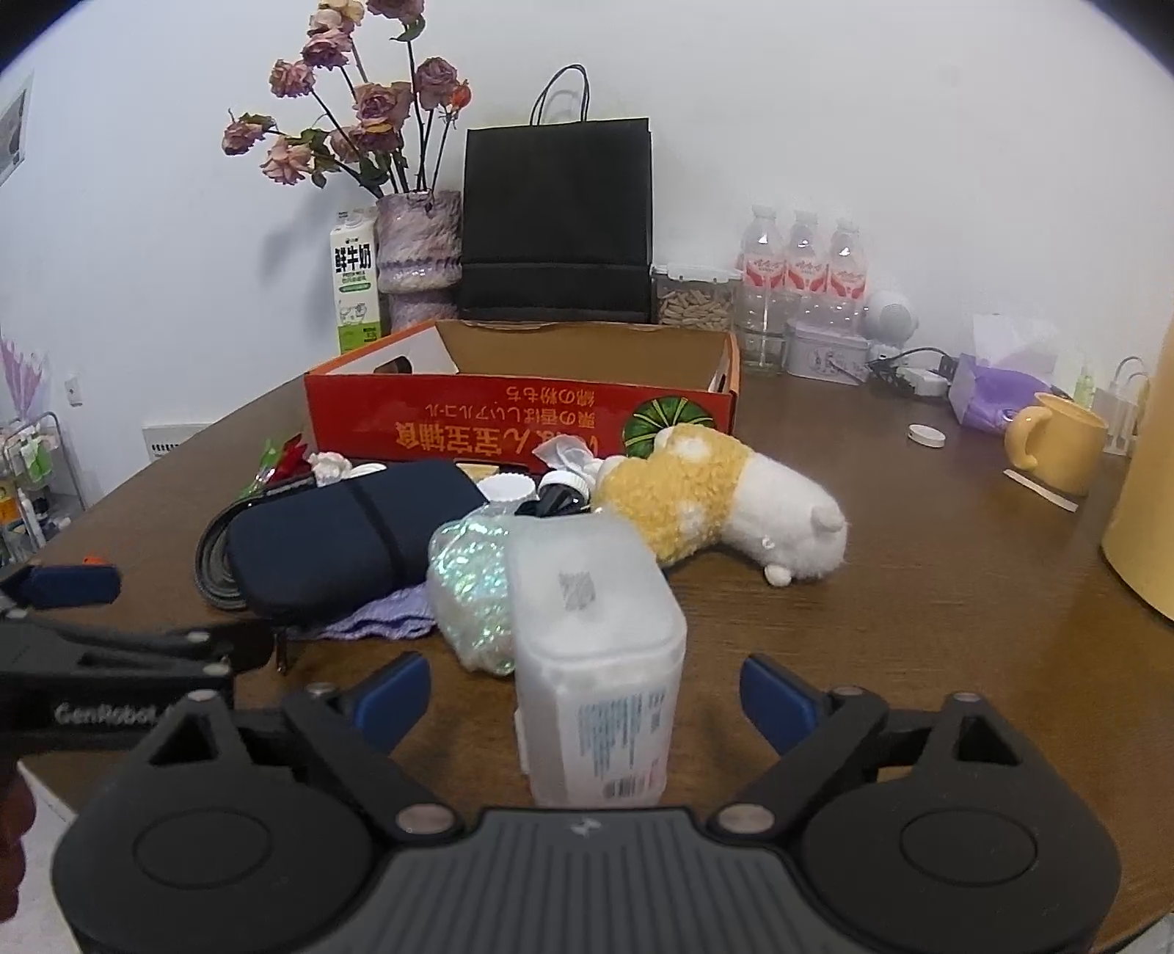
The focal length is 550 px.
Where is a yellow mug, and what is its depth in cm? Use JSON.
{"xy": [1054, 439], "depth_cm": 39.1}
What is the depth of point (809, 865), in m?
0.046
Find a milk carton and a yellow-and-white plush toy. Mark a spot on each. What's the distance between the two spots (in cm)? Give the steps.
Milk carton: at (352, 240), depth ≈ 69.5 cm
Yellow-and-white plush toy: at (703, 492), depth ≈ 27.5 cm
Offset across the image ≈ 59.7 cm
Depth offset = 69.5 - 27.5 = 42.0 cm
Total distance = sqrt(offset across the image^2 + depth offset^2) = sqrt(59.7^2 + 42.0^2) = 73.0 cm
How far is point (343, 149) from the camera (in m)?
0.600
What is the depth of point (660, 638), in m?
0.127
